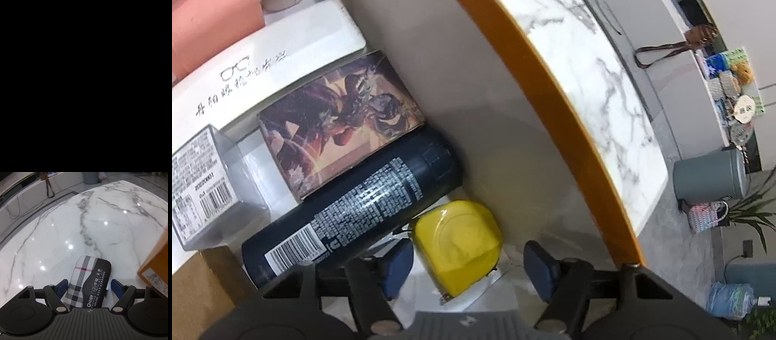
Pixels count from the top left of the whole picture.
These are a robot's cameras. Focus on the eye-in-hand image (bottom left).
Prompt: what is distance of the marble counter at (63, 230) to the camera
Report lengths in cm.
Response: About 23.2 centimetres.

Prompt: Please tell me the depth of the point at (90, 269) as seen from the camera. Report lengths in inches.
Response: About 6.0 inches.

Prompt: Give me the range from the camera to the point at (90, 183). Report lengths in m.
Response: About 1.191 metres.

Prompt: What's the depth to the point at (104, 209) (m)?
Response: About 0.247 metres.

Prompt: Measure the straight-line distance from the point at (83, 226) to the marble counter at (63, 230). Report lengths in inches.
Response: About 2.0 inches.

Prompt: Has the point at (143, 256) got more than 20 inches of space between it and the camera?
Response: No.

